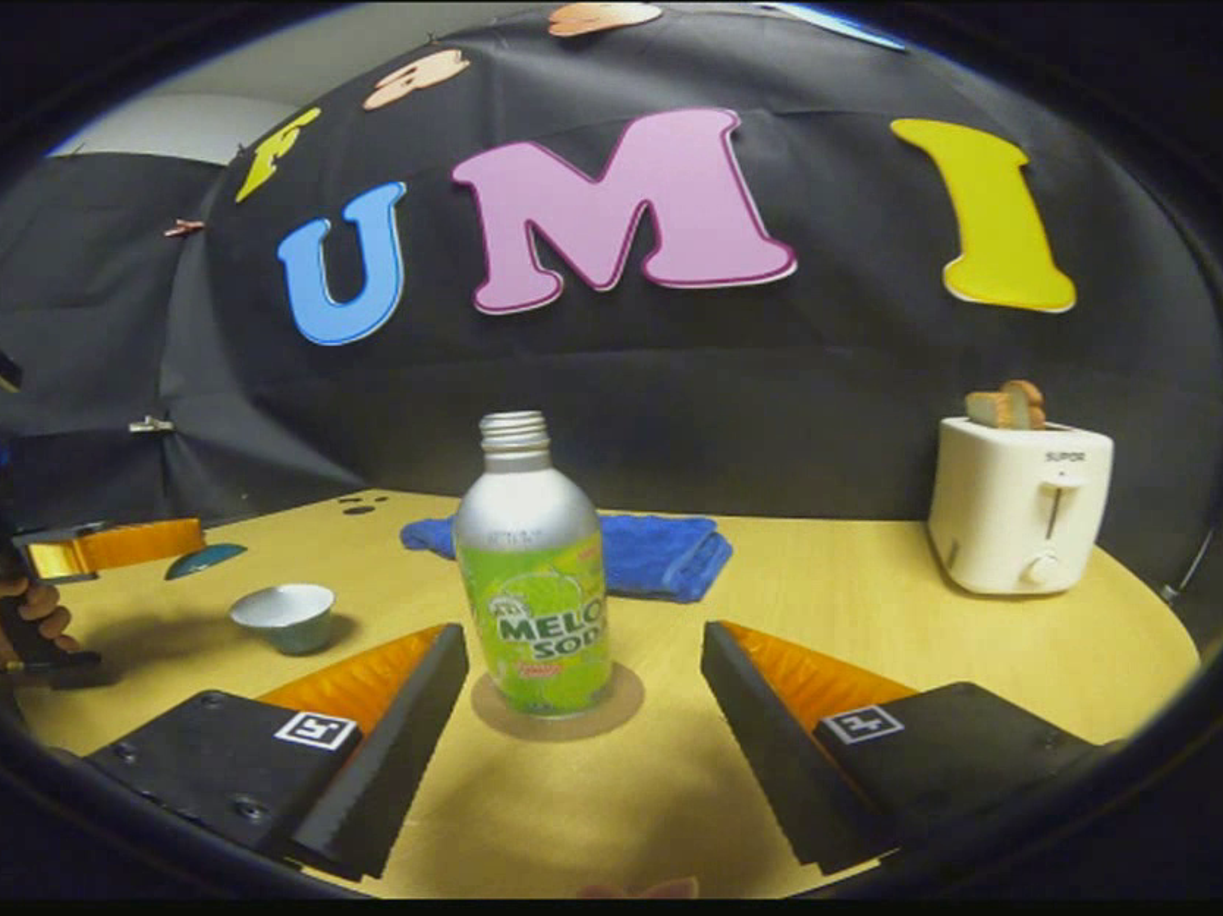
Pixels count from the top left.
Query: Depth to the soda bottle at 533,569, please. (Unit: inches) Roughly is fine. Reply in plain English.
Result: The camera sees the soda bottle at 533,569 at a depth of 7 inches.
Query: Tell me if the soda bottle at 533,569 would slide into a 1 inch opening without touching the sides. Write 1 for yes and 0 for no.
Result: 0
